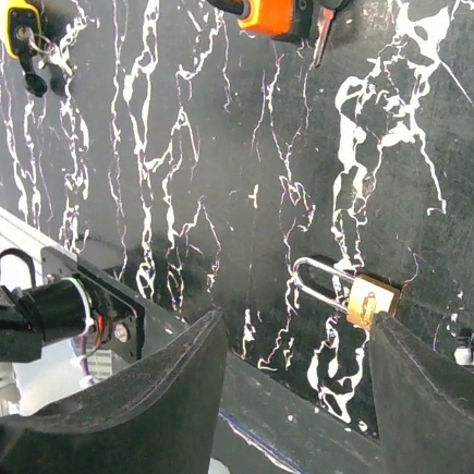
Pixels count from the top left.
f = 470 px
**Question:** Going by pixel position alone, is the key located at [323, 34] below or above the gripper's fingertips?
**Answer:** above

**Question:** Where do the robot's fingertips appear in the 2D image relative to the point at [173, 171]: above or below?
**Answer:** below

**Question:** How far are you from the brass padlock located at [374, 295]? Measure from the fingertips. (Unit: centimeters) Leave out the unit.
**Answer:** 12.9

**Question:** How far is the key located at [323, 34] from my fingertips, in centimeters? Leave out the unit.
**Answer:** 18.3

